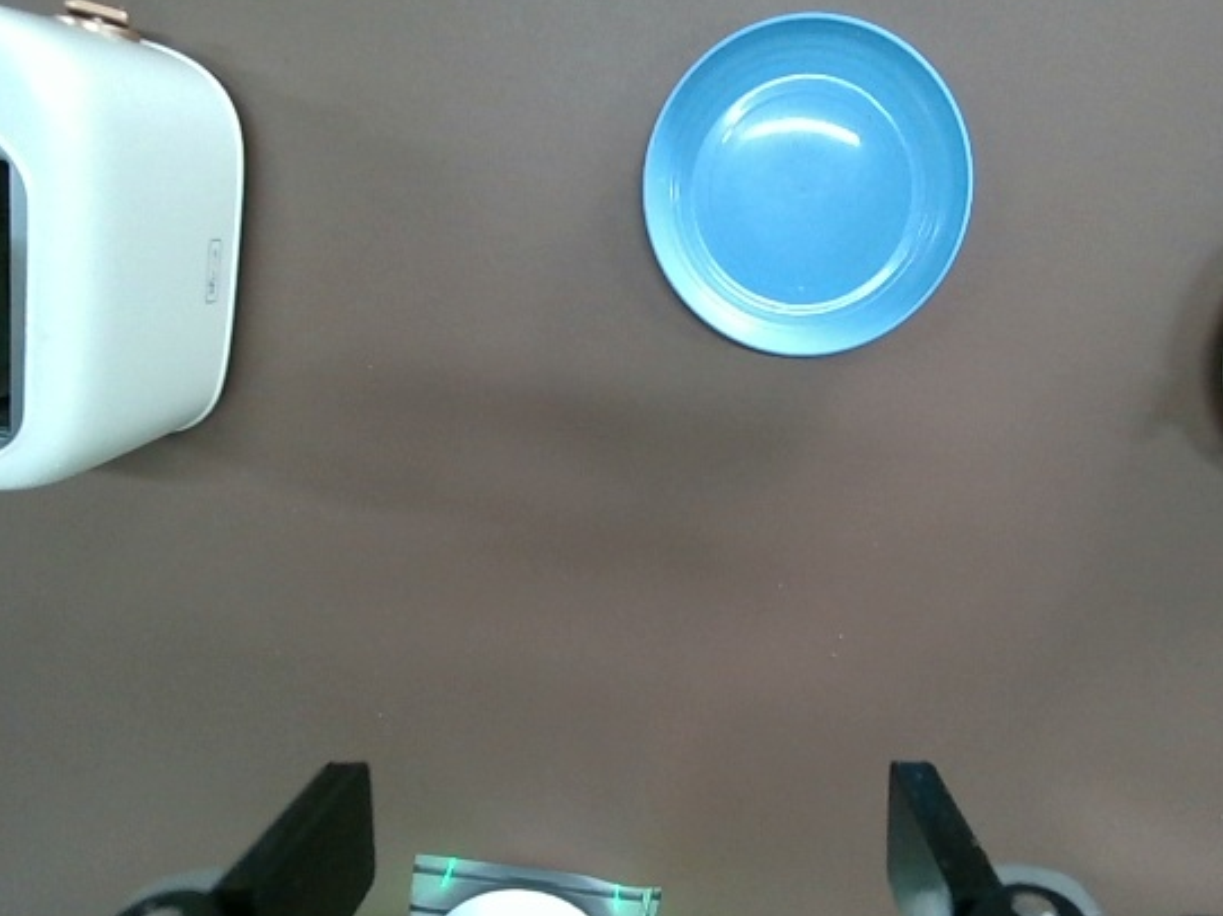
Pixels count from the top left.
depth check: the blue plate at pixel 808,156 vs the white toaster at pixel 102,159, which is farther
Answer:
My answer is the blue plate.
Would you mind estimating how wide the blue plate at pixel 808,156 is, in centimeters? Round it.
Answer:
That'd be about 20 centimeters.
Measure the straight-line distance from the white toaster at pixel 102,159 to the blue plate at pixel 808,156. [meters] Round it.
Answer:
Straight line: 0.37 meters.
